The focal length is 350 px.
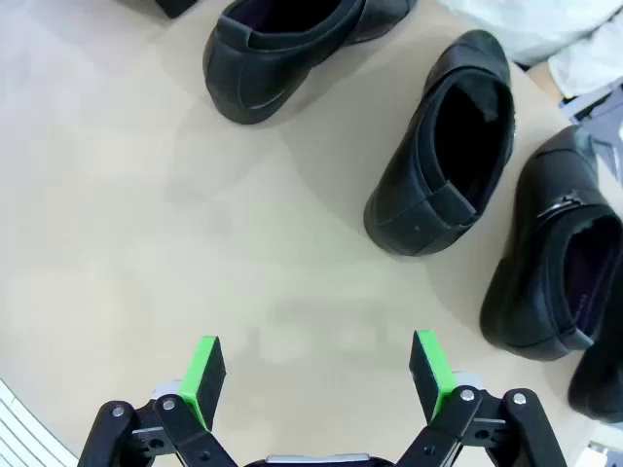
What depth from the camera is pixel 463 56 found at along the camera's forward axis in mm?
220

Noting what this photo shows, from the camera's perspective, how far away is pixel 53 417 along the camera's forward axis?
0.687 feet

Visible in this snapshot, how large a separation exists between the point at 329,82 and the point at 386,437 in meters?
0.302

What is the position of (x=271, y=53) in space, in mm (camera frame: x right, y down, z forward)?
(-24, -114, 193)

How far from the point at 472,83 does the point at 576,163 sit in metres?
0.150

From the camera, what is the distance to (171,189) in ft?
0.832

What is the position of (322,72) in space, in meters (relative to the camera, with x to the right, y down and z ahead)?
(0.010, -0.148, 0.287)

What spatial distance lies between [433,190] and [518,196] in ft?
0.542

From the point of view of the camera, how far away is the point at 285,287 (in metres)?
0.255

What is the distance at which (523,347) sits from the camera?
23.0 centimetres

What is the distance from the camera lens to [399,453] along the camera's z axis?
0.247 meters

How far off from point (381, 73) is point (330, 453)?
0.329m

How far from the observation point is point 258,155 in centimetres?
26.7

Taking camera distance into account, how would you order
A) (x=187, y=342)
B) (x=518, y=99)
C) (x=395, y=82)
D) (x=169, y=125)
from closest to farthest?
(x=187, y=342), (x=169, y=125), (x=395, y=82), (x=518, y=99)

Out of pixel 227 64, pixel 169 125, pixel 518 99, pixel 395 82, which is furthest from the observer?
pixel 518 99

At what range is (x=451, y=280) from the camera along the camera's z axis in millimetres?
275

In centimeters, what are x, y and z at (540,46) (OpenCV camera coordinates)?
(30.7, -26.0, 34.7)

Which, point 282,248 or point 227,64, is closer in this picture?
point 227,64

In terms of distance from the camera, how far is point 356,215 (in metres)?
0.271

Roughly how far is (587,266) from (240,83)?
294 mm

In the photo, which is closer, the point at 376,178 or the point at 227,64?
the point at 227,64

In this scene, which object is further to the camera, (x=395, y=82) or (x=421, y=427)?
(x=395, y=82)

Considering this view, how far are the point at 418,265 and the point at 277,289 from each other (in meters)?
0.112
